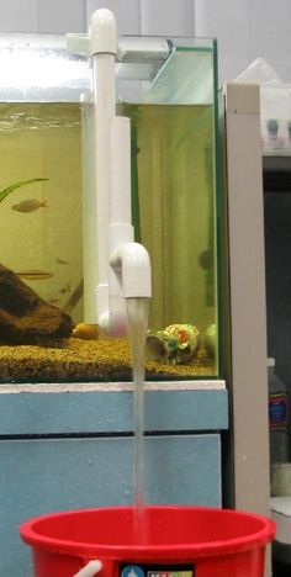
The distance from the camera to the pvc elbow joint located at (133, 270) is 5.9 feet.
From one end to the other, the small fish located at (35, 275) is roughly 0.2 feet.
The small fish located at (35, 275) has a depth from the camera of 7.0 feet.
The distance of the aquarium decoration located at (173, 344) from the bucket rim located at (146, 548) is about 1.8 feet.
When sizing up the bucket rim located at (146, 548) and the white pvc pipe located at (101, 135), the larger one is the white pvc pipe.
Going straight from the white pvc pipe located at (101, 135) to the small fish located at (35, 275) covers 0.8 feet.
